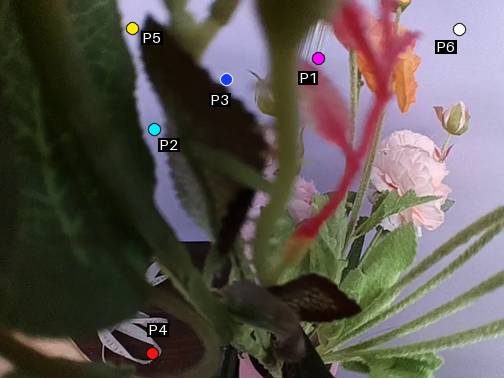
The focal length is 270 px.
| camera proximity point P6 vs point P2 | point P6 |
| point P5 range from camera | 0.385 m |
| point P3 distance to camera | 0.507 m |
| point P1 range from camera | 0.474 m |
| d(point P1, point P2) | 0.357 m |
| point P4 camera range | 0.381 m |
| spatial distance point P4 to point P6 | 0.711 m |
